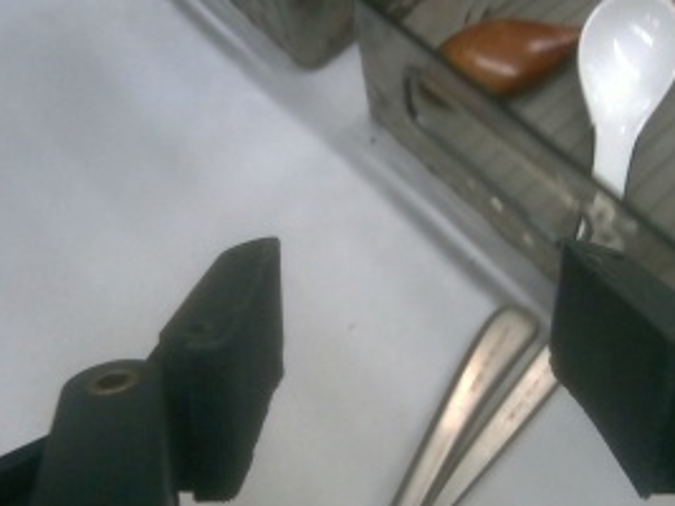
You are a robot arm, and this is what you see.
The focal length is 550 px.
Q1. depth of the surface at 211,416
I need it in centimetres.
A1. Around 7.1 centimetres

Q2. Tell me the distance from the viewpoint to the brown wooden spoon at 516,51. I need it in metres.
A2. Around 0.233 metres

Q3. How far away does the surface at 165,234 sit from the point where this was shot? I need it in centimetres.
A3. Around 24.6 centimetres

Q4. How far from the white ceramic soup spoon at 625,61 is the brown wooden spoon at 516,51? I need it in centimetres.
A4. Around 4.5 centimetres

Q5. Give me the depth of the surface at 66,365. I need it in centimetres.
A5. Around 22.9 centimetres

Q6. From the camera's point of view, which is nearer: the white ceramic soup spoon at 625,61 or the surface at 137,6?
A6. The white ceramic soup spoon at 625,61

